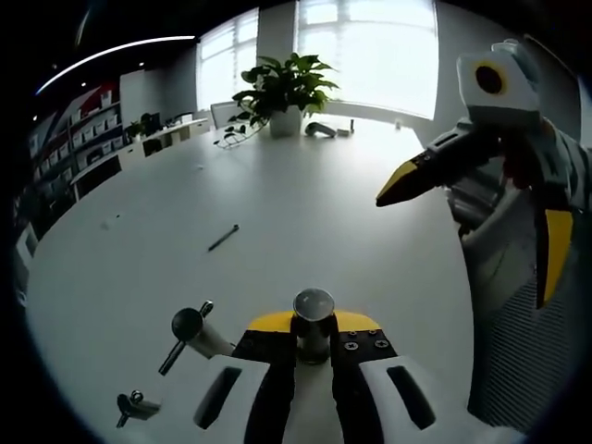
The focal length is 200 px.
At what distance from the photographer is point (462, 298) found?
152 millimetres

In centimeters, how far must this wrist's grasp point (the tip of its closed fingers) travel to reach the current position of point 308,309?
3.3

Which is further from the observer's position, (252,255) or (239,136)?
(239,136)

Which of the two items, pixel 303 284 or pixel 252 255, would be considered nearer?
pixel 303 284

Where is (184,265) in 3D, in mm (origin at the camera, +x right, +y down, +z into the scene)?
(-142, 44, 185)

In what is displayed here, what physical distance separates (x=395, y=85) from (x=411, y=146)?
62.03 inches

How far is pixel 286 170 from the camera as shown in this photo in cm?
40.3

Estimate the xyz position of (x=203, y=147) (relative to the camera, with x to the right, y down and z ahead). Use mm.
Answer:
(-417, -307, 635)

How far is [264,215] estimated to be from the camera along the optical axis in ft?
0.870

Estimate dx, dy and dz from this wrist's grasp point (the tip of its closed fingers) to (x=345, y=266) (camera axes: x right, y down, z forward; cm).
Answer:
(3.3, -1.7, 7.9)

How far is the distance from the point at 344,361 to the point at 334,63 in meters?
2.624

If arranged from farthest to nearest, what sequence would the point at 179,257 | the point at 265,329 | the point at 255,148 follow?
the point at 255,148 > the point at 179,257 > the point at 265,329

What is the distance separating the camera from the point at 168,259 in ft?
0.619

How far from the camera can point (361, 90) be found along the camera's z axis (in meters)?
1.813

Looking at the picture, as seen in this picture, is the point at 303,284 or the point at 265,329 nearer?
the point at 265,329

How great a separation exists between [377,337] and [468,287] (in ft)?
0.577

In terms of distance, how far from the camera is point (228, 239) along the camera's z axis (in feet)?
0.733

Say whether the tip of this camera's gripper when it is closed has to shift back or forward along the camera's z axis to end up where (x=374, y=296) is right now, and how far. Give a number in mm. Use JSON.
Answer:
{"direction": "forward", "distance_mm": 50}

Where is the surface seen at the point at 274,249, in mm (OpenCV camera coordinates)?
(-40, 25, 213)

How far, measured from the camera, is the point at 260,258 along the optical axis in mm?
201

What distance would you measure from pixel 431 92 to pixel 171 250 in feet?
7.992

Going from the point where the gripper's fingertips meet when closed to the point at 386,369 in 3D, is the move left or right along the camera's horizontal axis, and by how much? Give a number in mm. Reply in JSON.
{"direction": "right", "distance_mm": 23}

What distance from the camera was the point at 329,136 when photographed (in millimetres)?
723

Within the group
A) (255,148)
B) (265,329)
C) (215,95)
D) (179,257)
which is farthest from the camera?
(215,95)

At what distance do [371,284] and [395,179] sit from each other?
0.325 feet

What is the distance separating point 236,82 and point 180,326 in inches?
142.15

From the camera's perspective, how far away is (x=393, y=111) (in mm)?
1764
